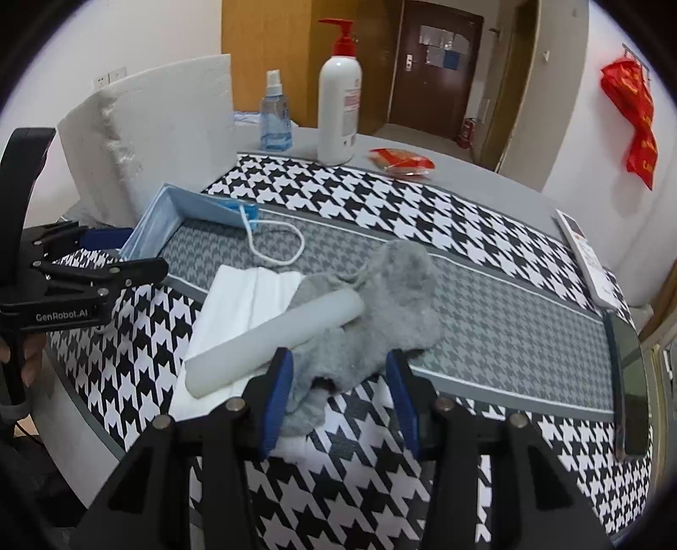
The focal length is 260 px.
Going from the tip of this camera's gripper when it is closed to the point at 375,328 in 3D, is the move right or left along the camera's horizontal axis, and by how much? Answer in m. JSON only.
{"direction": "right", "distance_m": 0.020}

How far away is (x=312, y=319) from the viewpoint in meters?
0.14

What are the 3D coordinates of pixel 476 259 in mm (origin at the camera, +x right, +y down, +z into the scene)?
(124, -25, 209)

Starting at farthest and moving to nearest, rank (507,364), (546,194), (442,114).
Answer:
(442,114)
(546,194)
(507,364)

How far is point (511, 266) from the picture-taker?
0.21m

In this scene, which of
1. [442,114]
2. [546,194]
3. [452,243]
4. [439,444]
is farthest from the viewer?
[442,114]

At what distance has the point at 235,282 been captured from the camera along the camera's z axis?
16.6 cm

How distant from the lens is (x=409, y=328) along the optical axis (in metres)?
0.15

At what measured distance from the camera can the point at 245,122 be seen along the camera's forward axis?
3.837ft

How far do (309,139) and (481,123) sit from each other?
301.1 centimetres

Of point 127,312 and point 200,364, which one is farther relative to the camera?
point 127,312

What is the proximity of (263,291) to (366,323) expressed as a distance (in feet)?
0.23

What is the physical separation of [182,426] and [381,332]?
11.0 centimetres

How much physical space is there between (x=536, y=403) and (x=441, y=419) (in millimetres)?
122

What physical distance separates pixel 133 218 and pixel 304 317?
202mm

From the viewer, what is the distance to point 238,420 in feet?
0.22

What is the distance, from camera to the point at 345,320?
0.469 feet

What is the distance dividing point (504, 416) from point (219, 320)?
0.19 meters

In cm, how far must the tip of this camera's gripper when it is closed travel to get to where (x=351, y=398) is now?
2.4

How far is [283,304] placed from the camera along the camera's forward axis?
15.9 centimetres

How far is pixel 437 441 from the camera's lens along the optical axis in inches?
2.50

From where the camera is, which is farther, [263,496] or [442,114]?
[442,114]

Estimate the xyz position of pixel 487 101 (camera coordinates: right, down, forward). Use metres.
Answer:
(1.687, -2.117, 2.002)

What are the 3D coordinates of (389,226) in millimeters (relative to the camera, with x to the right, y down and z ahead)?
(47, -56, 229)

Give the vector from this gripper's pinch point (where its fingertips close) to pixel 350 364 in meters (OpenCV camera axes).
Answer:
(0.005, 0.005, 0.005)

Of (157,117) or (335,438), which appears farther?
(157,117)

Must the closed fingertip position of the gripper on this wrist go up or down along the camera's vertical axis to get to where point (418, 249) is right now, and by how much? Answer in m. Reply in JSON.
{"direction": "up", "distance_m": 0.061}
